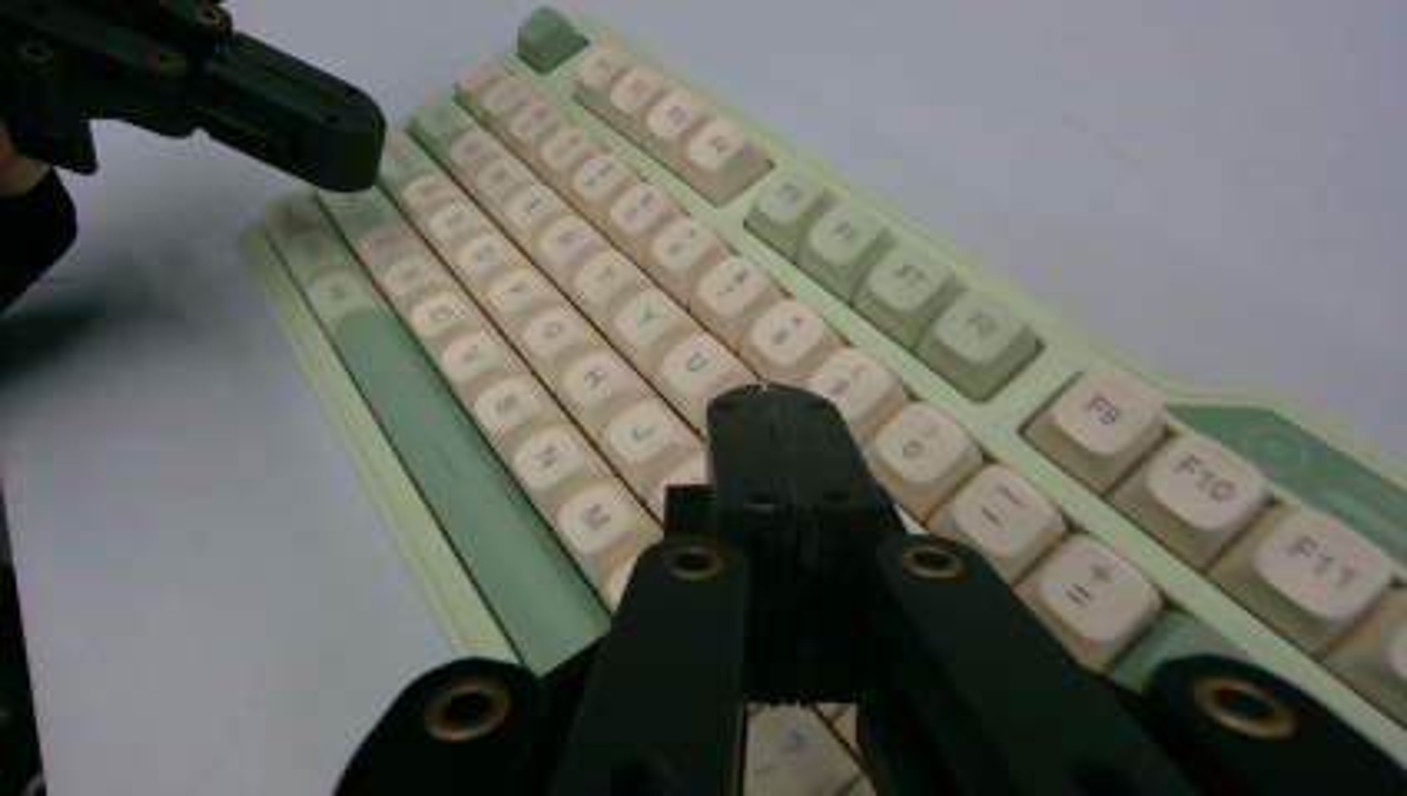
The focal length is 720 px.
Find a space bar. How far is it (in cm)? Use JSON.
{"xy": [529, 582], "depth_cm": 14.1}
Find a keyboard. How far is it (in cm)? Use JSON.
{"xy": [598, 260], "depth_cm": 18.0}
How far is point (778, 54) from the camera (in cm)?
26.9
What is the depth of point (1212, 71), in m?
0.223
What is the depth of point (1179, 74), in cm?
22.4
